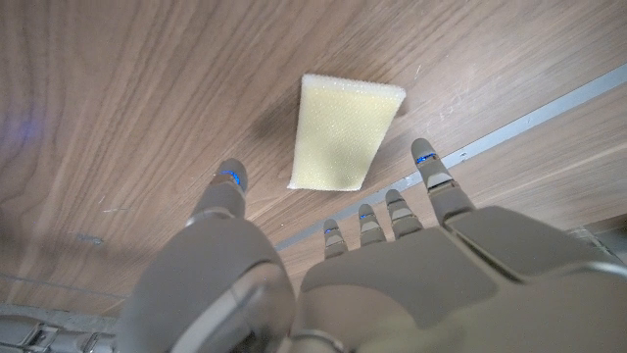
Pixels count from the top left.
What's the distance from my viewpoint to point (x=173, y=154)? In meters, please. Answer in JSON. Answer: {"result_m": 0.207}
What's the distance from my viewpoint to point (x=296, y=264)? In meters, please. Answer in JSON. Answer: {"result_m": 0.397}
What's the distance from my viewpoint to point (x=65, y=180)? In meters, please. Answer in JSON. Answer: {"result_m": 0.229}
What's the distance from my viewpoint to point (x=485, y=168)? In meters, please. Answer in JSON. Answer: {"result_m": 0.230}
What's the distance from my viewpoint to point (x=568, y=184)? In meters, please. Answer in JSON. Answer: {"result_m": 0.254}
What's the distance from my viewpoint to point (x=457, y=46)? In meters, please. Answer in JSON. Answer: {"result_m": 0.146}
